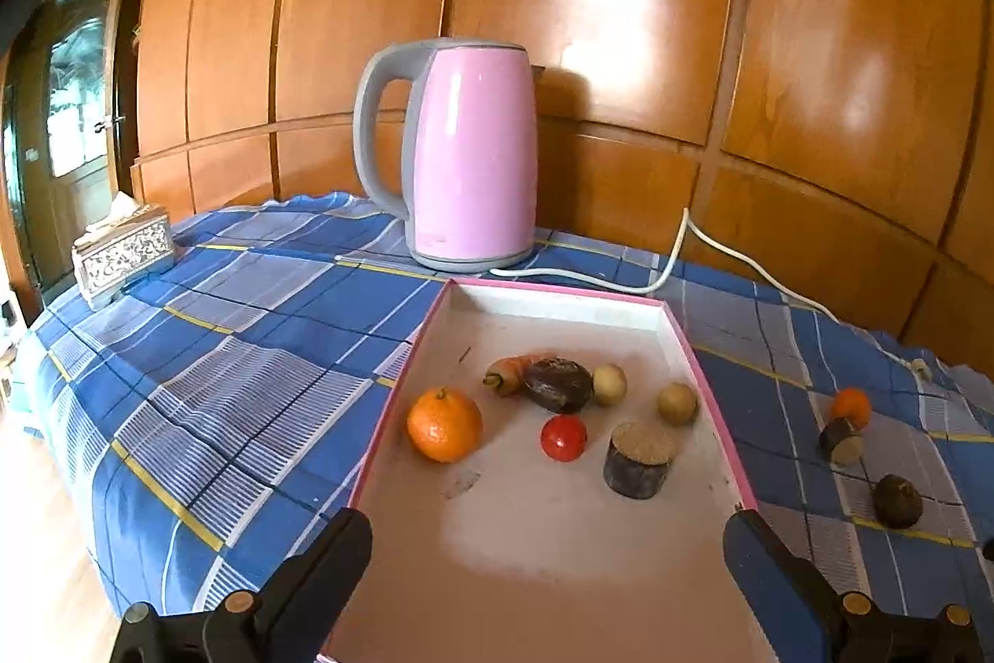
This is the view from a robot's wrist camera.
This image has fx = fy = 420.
The small dark cylinder is where the red tomato near (564, 437) has to end up. Which way does it move, left or right? Answer: right
Which way in the image, up or down, should the robot move the big orange near (444, 424) to put it at the pink kettle? Answer: up
If the robot picked up the pink kettle and set it down at the red tomato near (564, 437), would the object move farther from the camera or closer to the camera? Answer: closer
I need the red tomato near (564, 437) at the pink-rimmed tray near (715, 417). Do I move it left or right in the picture? Answer: right
In this wrist-camera shot, is the big orange near (444, 424) to the right or the left of the dark round fruit near (898, 501)? Answer: left
What horizontal direction, left or right, takes the small carrot to the dark round fruit near (898, 501) in this picture? Answer: right
To end up at the big orange near (444, 424), should the small orange near (851, 406) be nudged left or right? Answer: left
Considering only the image's vertical axis, to reach the pink kettle, which way does the small dark cylinder need to move? Answer: up
